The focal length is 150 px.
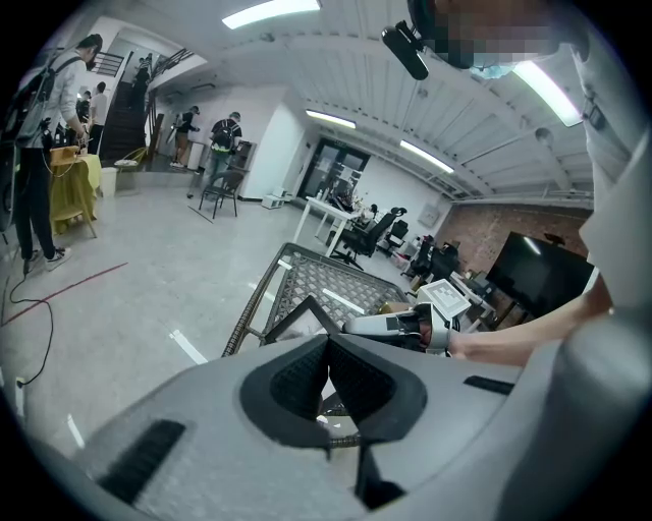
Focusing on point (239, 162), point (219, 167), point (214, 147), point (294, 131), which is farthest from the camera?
point (294, 131)

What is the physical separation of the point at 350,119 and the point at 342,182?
5.893 ft

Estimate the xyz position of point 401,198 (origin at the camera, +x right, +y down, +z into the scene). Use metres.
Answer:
(2.198, -1.759, 4.019)

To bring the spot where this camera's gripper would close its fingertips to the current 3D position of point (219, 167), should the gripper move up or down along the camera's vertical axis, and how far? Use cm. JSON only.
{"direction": "up", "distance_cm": 164.4}

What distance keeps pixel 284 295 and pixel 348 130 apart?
466.7cm

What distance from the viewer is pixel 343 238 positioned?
212.3cm

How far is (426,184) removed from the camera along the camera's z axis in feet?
12.344

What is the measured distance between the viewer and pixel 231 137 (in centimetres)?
182.7

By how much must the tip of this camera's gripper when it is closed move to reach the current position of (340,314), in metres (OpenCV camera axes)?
(0.033, 0.099, 0.297)

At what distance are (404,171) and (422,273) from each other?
2.950 meters

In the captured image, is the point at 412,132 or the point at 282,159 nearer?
the point at 412,132

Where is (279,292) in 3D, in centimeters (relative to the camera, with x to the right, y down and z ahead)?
(-11.6, 8.3, 37.3)

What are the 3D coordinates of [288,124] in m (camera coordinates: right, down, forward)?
(-0.889, -3.264, 2.956)

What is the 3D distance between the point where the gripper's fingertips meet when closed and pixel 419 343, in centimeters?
14.1

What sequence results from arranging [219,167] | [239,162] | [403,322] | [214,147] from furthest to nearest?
[239,162] → [219,167] → [214,147] → [403,322]

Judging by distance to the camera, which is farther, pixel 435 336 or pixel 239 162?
pixel 239 162

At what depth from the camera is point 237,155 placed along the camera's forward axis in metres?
2.768

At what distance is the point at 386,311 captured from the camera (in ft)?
1.455

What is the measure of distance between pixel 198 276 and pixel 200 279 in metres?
0.042

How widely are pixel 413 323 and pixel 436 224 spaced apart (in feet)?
16.619

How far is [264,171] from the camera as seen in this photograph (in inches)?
127.86

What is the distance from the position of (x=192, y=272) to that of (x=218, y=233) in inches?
31.35

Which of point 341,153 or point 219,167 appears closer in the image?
point 219,167

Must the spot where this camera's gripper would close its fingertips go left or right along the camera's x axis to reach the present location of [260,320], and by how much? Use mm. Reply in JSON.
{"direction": "left", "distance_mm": 145}

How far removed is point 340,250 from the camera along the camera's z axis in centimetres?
280.5

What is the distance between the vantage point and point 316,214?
472.8cm

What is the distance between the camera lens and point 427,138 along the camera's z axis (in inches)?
90.67
